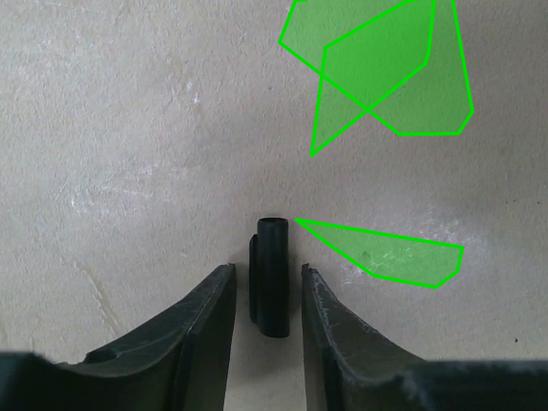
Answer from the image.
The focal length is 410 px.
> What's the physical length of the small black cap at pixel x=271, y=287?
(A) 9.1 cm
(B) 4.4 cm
(B) 4.4 cm
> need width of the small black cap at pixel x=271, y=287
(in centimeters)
1.4 cm.
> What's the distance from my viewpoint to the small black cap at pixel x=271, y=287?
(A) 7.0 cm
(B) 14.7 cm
(B) 14.7 cm
